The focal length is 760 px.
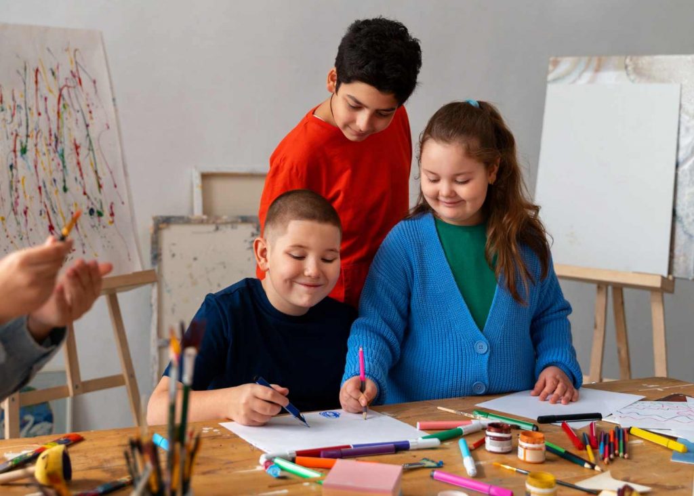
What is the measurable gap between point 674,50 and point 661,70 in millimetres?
1168

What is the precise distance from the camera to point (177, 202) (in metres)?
2.81

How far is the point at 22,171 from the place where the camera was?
81.7 inches

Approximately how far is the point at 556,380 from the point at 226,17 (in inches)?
76.2

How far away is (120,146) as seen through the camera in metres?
2.28

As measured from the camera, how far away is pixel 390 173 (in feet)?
5.98

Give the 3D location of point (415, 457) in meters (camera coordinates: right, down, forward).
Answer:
(0.10, 0.31, 1.12)

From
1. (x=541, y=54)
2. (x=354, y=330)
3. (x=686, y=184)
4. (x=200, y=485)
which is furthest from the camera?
(x=541, y=54)

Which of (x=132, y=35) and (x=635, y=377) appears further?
(x=635, y=377)

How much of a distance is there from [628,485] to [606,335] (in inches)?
102

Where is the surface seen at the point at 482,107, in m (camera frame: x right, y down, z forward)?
(0.30, -0.32, 1.70)

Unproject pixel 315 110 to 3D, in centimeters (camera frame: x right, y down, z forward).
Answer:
(-8, -33, 180)

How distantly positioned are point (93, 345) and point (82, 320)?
0.10m

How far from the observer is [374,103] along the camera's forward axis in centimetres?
156

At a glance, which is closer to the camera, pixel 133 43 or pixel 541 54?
pixel 133 43

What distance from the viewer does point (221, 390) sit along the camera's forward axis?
4.26ft

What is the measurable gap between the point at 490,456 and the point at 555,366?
1.67 feet

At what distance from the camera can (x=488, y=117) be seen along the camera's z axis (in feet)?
5.45

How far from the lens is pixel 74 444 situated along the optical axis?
113 centimetres

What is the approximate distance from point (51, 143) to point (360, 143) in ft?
3.10

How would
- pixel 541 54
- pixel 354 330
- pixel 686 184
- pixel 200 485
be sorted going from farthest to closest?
pixel 541 54 → pixel 686 184 → pixel 354 330 → pixel 200 485

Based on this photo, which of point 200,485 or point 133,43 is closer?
point 200,485

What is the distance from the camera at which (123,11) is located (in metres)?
2.68
